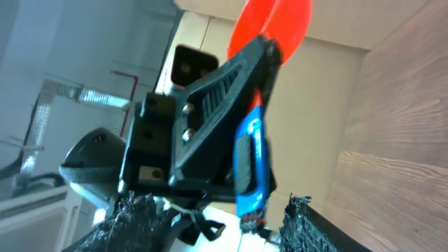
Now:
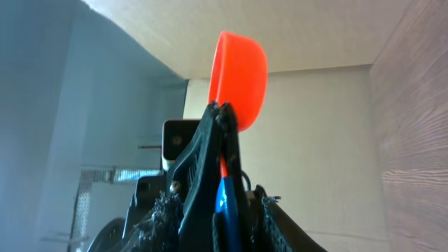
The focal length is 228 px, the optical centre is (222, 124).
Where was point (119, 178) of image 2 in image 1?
[85, 98]
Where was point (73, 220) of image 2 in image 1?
[29, 128]
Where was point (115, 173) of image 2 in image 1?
[81, 92]
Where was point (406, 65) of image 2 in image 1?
[403, 59]
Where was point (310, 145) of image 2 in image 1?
[287, 112]
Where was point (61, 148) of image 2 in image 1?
[23, 48]
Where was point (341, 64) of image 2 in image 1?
[343, 41]
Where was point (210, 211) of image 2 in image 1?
moved
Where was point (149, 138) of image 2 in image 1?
[124, 66]
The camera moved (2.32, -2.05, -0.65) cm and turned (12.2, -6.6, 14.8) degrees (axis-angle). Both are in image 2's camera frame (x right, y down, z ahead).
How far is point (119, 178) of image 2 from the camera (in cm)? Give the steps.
In image 1: (85, 98)
Lens distortion: small
Corrected for the turn = (85, 98) rotated by (-12.2, 6.6, -14.8) degrees = (121, 177)
Shift in x = 121 - 119 = 2 px, too small to triangulate
Estimated depth: about 347.0 cm
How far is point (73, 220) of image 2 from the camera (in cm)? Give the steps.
In image 1: (29, 128)
Lens distortion: small
Corrected for the turn = (29, 128) rotated by (-12.2, 6.6, -14.8) degrees = (75, 219)
Shift in x = 75 - 73 = 2 px, too small to triangulate
Estimated depth: about 295.3 cm
